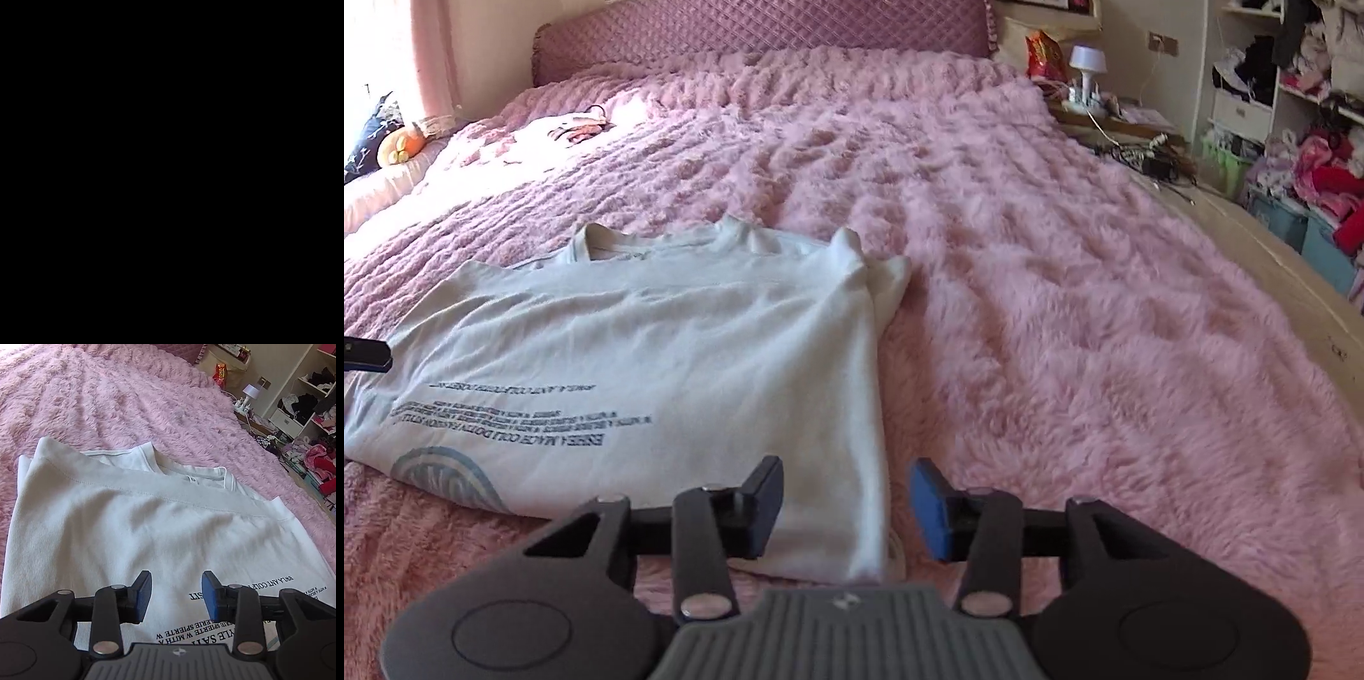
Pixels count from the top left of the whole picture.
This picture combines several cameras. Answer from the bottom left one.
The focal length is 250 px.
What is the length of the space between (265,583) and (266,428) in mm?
1443

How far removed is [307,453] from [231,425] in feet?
4.999

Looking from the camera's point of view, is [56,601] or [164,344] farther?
[164,344]

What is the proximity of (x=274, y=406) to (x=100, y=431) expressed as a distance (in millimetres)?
2601

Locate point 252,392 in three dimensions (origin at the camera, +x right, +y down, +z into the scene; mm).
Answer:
(519, -744, 1340)

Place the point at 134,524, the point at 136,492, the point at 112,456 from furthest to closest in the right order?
the point at 112,456 > the point at 136,492 > the point at 134,524

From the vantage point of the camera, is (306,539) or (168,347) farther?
(168,347)

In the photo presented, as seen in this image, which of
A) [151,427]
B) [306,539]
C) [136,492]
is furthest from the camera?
[151,427]

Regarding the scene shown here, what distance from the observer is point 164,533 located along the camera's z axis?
10.62 inches

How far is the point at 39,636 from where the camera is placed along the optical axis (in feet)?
0.205

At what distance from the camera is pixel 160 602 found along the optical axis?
191 millimetres

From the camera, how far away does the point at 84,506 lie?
23.3 cm

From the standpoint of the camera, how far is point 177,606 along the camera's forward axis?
19.3cm

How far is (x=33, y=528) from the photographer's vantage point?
0.179m

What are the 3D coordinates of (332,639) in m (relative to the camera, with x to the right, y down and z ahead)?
(0.046, 0.036, 0.051)

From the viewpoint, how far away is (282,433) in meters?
2.350

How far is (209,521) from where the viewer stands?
327mm

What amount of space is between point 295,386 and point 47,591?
9.663 ft

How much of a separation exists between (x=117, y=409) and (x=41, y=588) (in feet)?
1.547

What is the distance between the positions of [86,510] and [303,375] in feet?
9.560

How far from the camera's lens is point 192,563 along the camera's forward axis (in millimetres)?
251

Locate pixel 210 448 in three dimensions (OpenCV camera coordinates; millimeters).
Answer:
(102, -155, 582)
